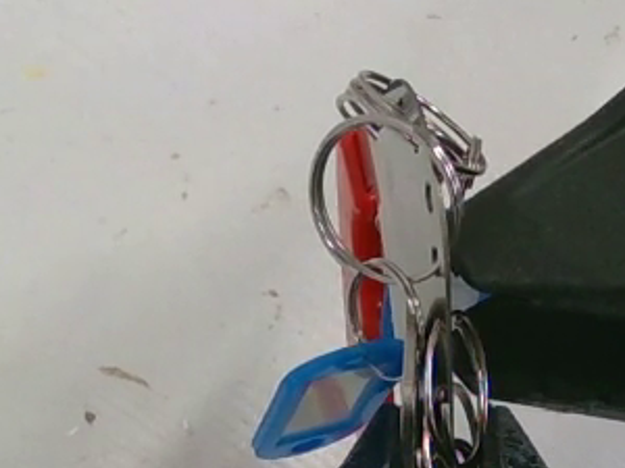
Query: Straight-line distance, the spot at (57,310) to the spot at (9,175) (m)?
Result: about 0.052 meters
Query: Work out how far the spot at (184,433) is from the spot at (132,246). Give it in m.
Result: about 0.068 meters
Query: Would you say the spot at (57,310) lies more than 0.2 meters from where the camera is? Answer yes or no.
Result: yes
